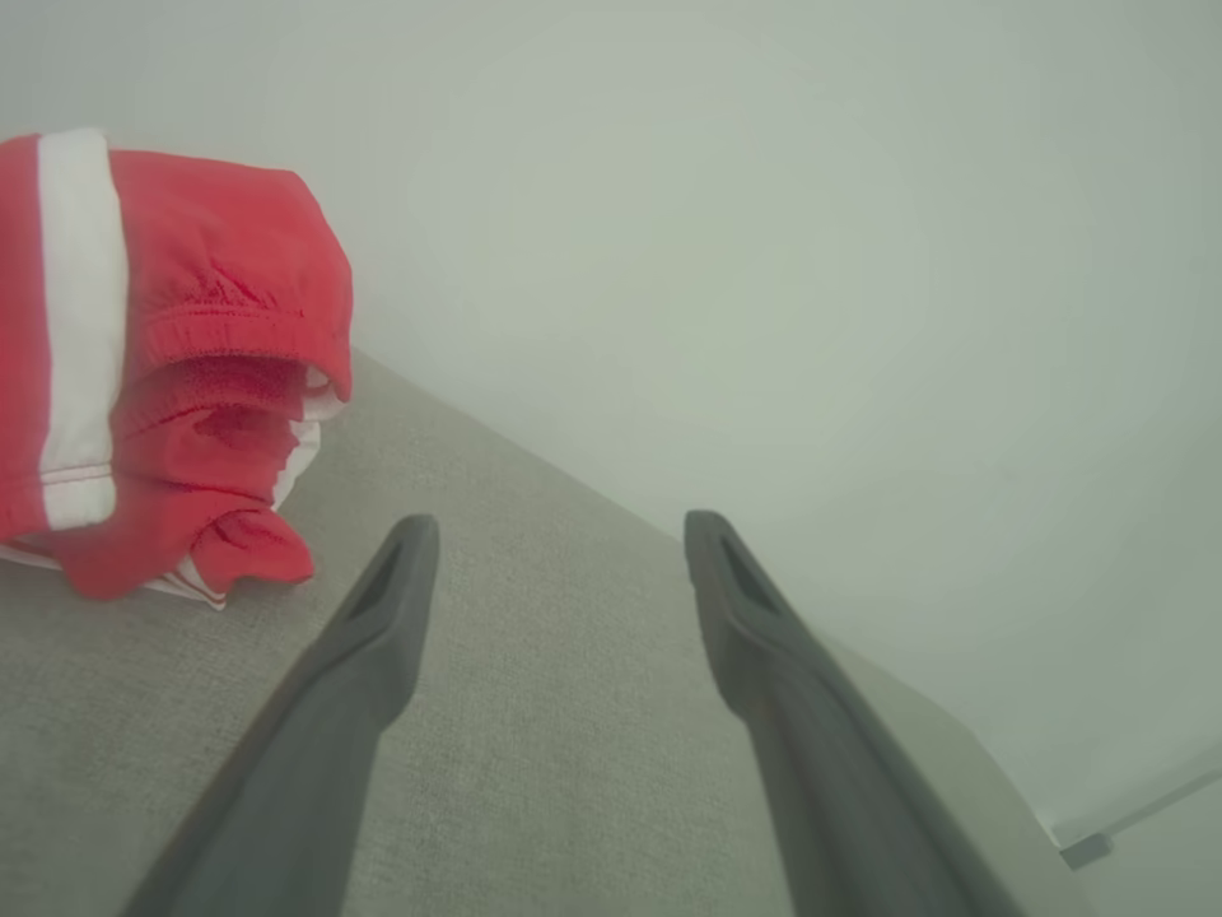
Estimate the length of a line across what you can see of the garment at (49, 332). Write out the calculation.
Real span ≈ 13.4 cm
Endpoints: (37, 561), (60, 134)
Span in pixels = √((60 - 37)² + (561 - 134)²) = 428 px
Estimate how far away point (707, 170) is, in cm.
57.5
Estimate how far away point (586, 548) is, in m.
0.428
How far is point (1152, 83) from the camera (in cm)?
55.3
